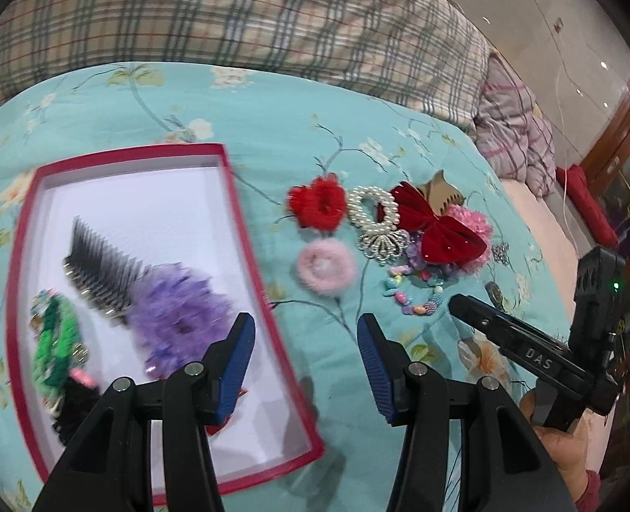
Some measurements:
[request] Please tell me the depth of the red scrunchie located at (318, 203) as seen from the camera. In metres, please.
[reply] About 0.236 metres
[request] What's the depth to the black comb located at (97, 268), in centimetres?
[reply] About 13.6 centimetres
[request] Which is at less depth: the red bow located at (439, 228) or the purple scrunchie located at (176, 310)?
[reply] The purple scrunchie
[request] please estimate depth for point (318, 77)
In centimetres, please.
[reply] About 37.5 centimetres
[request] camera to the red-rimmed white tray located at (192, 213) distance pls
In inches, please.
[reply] About 8.3 inches
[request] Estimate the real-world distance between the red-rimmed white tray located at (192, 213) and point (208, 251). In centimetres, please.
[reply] About 4.1 centimetres
